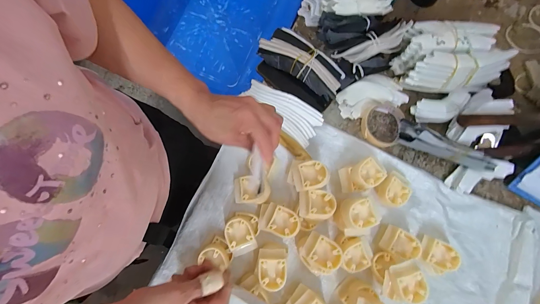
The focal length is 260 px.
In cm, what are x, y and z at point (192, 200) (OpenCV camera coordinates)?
(-14.7, 9.3, 49.9)

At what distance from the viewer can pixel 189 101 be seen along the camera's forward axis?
313 mm

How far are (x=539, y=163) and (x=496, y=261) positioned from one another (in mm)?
200

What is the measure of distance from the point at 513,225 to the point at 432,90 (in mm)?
295

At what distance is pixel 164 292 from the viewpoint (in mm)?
281

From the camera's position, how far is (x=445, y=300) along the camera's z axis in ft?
1.578

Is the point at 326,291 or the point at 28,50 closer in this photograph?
the point at 28,50

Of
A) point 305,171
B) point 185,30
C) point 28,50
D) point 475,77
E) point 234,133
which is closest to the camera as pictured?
point 28,50

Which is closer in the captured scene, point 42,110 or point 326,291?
point 42,110

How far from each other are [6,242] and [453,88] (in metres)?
0.682

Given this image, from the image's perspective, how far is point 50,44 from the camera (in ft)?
0.548

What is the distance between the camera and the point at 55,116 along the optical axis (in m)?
0.167

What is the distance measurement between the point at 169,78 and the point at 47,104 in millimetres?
159

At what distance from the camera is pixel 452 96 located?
539 mm

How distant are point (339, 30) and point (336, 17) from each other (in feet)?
0.084

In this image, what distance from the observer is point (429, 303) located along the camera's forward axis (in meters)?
0.482

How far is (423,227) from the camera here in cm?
49.8

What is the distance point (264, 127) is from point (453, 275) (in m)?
0.458

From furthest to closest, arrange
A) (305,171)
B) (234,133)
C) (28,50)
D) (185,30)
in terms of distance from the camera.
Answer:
1. (185,30)
2. (305,171)
3. (234,133)
4. (28,50)

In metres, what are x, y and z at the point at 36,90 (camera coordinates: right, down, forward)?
(-0.142, -0.037, 0.157)

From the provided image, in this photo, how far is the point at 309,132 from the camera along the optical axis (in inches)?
20.06

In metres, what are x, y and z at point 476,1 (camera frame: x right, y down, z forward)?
(0.476, -0.346, 0.609)

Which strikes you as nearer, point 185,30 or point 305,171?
point 305,171
